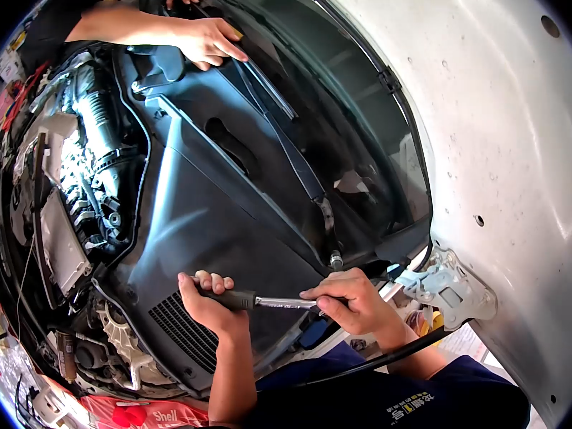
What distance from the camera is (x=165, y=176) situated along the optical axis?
1.188ft

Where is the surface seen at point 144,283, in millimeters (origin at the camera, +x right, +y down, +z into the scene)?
(-270, 127, 339)

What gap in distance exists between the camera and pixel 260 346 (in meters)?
0.407

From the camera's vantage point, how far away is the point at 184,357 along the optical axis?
1.188 ft

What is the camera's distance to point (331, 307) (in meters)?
0.247

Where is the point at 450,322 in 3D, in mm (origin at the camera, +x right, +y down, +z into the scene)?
(213, 135, 197)

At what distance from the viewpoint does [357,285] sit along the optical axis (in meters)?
0.245

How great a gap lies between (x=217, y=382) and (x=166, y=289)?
0.191 metres

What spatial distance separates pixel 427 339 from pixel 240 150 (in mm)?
444

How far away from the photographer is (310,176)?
377 millimetres

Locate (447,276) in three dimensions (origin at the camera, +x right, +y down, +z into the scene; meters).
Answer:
(0.261, 0.096, 0.273)

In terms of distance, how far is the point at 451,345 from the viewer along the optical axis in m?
1.398

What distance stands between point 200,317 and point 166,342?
0.204 metres

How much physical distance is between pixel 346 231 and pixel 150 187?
40.7 centimetres

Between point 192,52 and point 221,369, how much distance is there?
0.583 m

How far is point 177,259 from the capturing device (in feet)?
1.123

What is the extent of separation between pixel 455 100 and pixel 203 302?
357 mm

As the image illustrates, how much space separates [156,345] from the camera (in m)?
0.348
